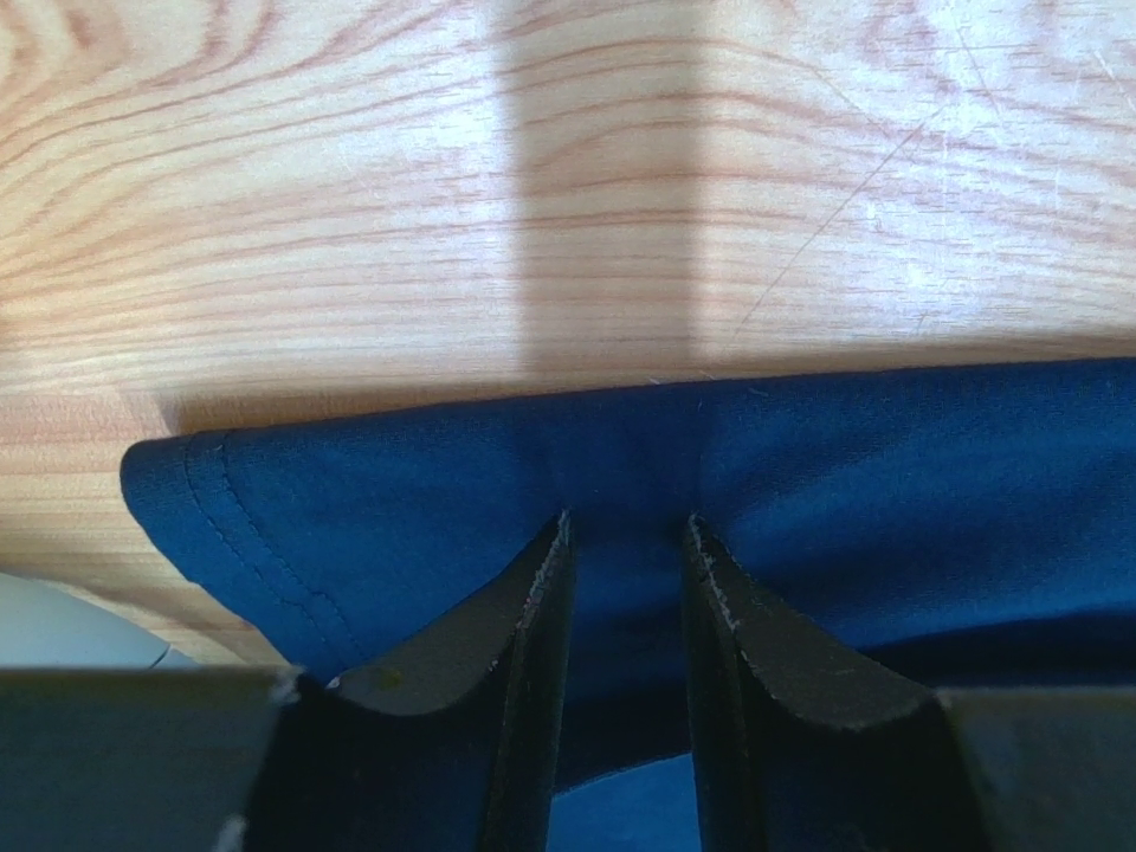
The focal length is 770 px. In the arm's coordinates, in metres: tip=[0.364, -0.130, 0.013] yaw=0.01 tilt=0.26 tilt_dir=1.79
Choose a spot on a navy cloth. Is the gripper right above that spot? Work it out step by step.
Navy cloth: pixel (1090, 518)
Spot straight below the gripper: (626, 530)
Offset right in the picture ≈ 0.084 m
Offset up in the picture ≈ 0.009 m
Picture right, in the arm's axes = (cos(yaw), sin(yaw)) = (cos(0.01), sin(0.01)) = (1.000, 0.010)
Picture up, in the arm's axes = (-sin(yaw), cos(yaw)) = (-0.010, 1.000)
Move = offset right · picture right + offset up · picture up = 0.084 · (1.000, 0.010) + 0.009 · (-0.010, 1.000) = (0.084, 0.010) m
Target = tip + move = (0.364, -0.130) + (0.084, 0.010) = (0.448, -0.120) m
Length of the move = √(0.084² + 0.010²) = 0.085 m
Lined up (within 0.02 m)? 0.085 ≥ 0.02, so no
